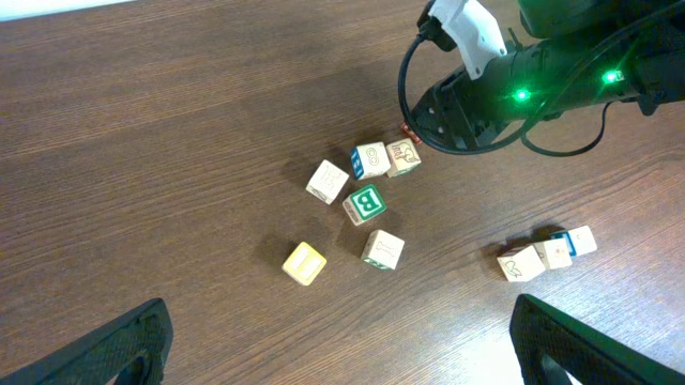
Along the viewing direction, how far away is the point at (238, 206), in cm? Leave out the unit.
35.2
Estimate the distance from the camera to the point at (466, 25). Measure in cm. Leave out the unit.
28.8
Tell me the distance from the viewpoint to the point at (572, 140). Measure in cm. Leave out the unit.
47.3
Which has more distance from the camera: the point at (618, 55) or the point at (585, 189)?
point at (585, 189)
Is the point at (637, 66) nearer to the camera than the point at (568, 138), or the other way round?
point at (637, 66)
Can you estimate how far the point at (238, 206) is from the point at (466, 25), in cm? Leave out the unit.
26.8
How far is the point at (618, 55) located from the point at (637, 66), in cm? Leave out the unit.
1.3
